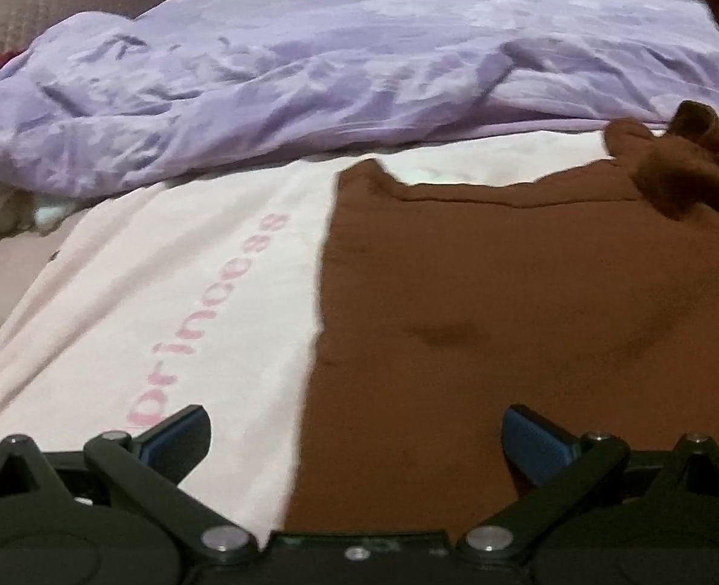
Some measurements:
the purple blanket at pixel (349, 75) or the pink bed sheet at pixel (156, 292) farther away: purple blanket
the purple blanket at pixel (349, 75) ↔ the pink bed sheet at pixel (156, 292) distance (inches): 12
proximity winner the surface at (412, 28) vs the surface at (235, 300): surface at (235, 300)
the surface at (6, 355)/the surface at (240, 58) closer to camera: surface at (6, 355)
